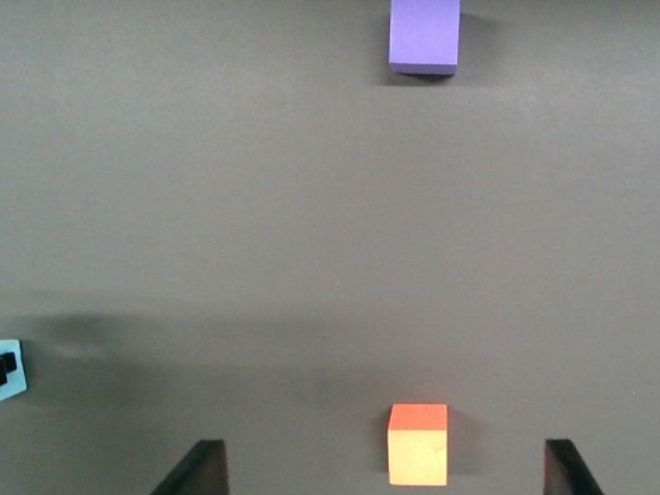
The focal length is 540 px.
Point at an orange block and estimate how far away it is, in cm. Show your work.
Position in the image: (420, 443)
Endpoints: (417, 403), (417, 485)
Apparent size = 485 − 403 = 82 px
True size ≈ 8.5 cm
Depth = focal length × true size ÷ apparent size = 540 × 8.5 ÷ 82 = 56.0 cm
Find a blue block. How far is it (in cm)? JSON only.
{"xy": [17, 375], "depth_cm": 60.5}
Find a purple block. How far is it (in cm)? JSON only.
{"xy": [424, 32], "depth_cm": 47.7}
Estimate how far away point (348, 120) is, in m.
0.55
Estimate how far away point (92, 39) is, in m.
0.55
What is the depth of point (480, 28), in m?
0.53
